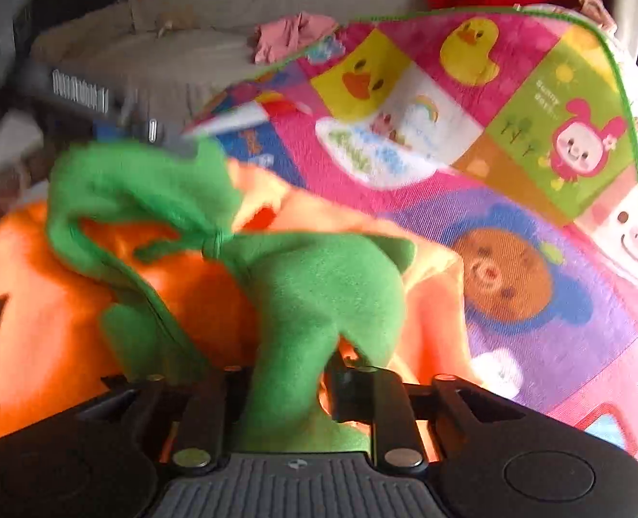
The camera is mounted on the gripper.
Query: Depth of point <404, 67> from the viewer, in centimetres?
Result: Its depth is about 55.5 centimetres.
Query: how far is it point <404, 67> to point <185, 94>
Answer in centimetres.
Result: Best guess: 60.4 centimetres.
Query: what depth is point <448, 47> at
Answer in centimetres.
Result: 47.1 centimetres from the camera.
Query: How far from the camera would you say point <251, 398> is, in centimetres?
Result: Somewhere near 9.4 centimetres.
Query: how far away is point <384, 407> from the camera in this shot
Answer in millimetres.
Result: Roughly 75 millimetres from the viewpoint.
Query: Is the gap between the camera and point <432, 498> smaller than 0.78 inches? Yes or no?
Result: no
